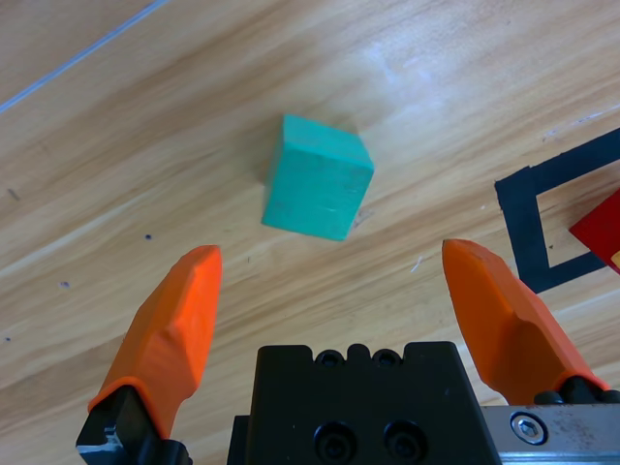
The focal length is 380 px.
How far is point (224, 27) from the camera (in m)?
0.163
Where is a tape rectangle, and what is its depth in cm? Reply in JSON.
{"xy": [534, 218], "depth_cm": 22.9}
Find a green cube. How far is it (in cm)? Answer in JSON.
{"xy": [318, 177], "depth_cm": 16.1}
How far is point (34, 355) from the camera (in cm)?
26.8
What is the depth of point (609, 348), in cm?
30.6
